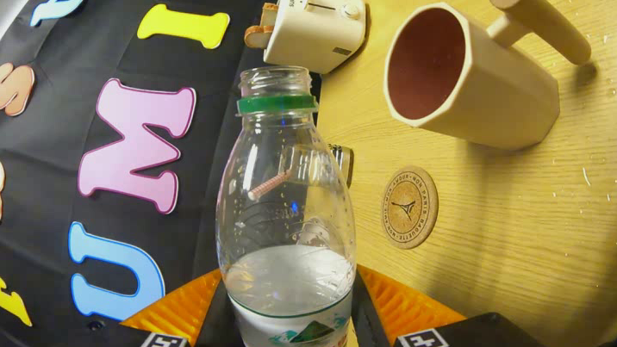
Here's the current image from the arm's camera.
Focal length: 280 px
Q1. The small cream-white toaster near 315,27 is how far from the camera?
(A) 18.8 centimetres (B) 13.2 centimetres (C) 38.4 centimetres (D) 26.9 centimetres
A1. C

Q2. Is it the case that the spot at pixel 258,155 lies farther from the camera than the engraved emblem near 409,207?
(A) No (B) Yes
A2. A

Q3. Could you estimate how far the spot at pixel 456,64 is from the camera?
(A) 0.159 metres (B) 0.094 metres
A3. A

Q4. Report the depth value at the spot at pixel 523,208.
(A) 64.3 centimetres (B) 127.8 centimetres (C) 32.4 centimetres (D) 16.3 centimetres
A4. D

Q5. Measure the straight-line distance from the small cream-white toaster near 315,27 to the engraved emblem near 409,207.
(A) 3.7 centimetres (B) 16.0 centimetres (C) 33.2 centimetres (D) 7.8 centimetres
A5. C

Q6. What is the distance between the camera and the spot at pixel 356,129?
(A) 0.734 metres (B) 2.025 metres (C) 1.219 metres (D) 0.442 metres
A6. D

